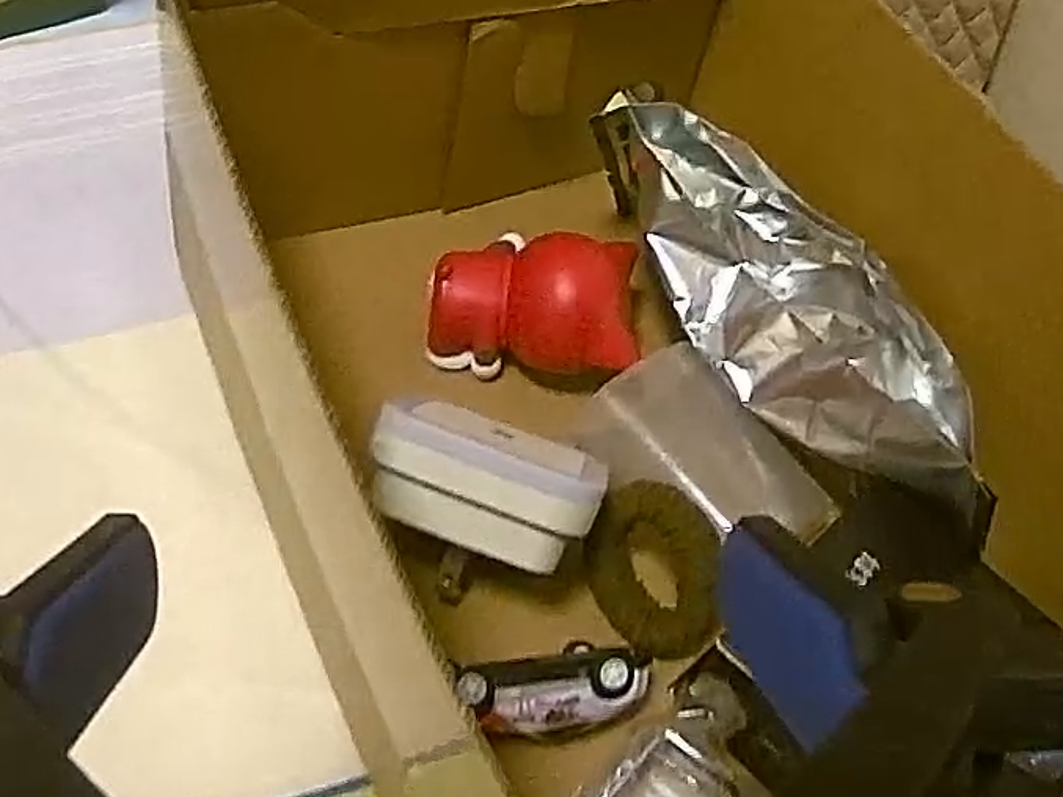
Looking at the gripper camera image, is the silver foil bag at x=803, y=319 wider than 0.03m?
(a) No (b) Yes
(b)
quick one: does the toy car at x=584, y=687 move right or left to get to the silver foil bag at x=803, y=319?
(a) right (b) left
(a)
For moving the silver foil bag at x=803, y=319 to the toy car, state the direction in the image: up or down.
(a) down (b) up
(a)
